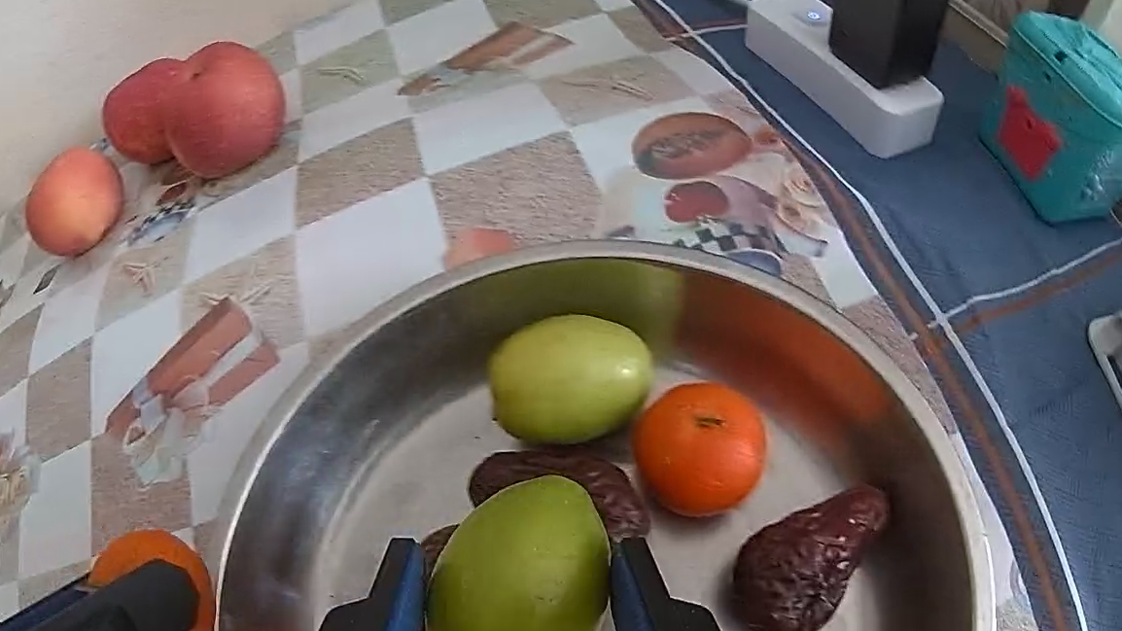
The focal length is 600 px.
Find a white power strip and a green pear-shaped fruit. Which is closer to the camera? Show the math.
White power strip: pixel (787, 25), depth ≈ 23.5 cm
Green pear-shaped fruit: pixel (516, 595), depth ≈ 10.8 cm
Compare the depths: 10.8 < 23.5
Closer to the camera: green pear-shaped fruit
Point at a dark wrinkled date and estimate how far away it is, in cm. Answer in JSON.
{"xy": [792, 565], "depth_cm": 13.5}
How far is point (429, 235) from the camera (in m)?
0.232
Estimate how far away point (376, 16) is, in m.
0.336
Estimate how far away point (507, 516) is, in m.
0.118
